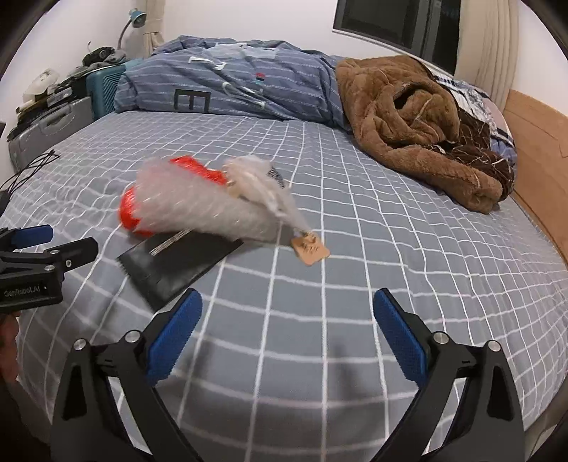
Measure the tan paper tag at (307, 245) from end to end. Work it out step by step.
Physical size ≈ 3.6 cm
Edge pixels: (300, 234), (318, 261)
Size in the image = √((318 − 300)² + (261 − 234)²) = 32 px
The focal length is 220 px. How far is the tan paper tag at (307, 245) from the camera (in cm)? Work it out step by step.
Depth = focal length × physical size / size in the image = 220 × 3.6 / 32 = 24.8 cm
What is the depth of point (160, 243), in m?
0.178
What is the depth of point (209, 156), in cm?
38.2
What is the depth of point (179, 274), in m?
0.179
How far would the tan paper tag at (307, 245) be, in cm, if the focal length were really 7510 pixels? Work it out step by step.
Depth = focal length × physical size / size in the image = 7510 × 3.6 / 32 = 844.9 cm
